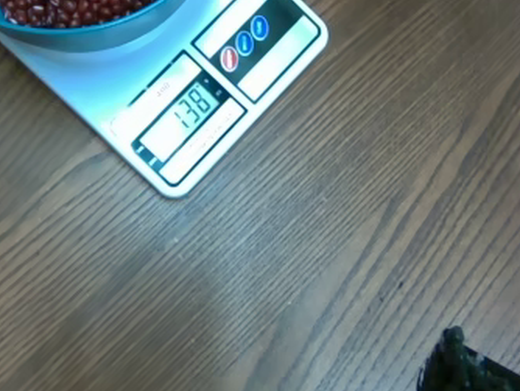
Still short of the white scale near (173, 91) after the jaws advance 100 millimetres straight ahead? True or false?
True.
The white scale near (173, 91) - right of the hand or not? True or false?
False.
